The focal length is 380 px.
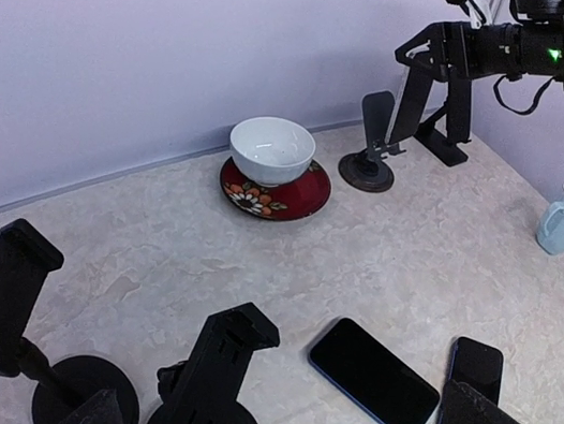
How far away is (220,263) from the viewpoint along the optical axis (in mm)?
451

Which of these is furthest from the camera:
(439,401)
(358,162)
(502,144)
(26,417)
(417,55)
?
(502,144)

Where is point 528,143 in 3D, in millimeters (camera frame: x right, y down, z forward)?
(566, -162, 737)

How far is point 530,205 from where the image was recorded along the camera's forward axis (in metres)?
0.629

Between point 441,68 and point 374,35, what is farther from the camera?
point 374,35

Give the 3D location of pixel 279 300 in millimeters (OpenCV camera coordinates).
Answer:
(-3, 100, 426)

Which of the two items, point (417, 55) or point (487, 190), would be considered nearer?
point (417, 55)

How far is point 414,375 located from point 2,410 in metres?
0.442

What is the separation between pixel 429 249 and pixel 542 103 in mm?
492

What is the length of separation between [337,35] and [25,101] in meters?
0.487

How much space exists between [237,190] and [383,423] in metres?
0.353

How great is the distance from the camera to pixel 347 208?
1.795 ft

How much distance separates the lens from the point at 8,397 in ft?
0.940

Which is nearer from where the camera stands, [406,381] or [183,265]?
[406,381]

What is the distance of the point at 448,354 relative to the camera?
397 millimetres

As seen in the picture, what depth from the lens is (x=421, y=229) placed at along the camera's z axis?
541mm

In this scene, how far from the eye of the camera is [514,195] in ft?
2.108

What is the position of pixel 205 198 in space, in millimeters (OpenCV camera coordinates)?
(-107, -20, 525)

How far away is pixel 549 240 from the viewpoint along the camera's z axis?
52.9 centimetres

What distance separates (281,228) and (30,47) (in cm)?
40.5

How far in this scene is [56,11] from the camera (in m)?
0.353

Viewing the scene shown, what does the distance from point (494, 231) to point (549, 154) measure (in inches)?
12.56

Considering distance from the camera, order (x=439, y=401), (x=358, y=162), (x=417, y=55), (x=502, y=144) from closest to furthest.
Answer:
1. (x=439, y=401)
2. (x=417, y=55)
3. (x=358, y=162)
4. (x=502, y=144)
